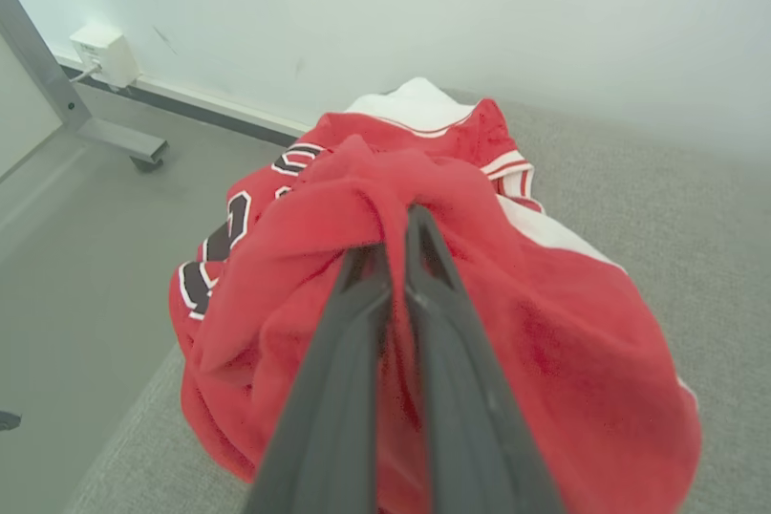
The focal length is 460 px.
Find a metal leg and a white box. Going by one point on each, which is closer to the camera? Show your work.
Metal leg: at (24, 43), depth ≈ 66.1 cm
White box: at (102, 53), depth ≈ 75.3 cm
Comparison: 66.1 < 75.3
Closer: metal leg
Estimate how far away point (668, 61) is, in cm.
46.5
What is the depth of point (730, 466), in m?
0.20
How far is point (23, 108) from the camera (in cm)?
69.9
